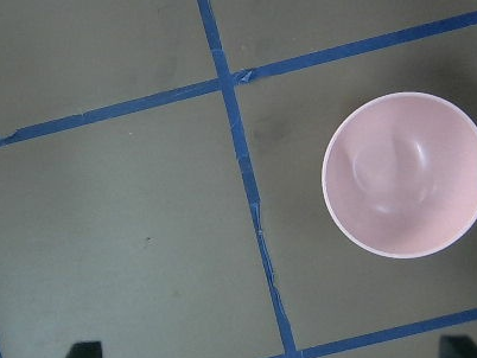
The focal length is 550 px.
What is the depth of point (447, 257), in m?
0.45
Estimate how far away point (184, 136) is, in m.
0.44
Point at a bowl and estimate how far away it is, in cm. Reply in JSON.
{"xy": [407, 160], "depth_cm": 43.6}
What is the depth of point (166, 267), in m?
0.45
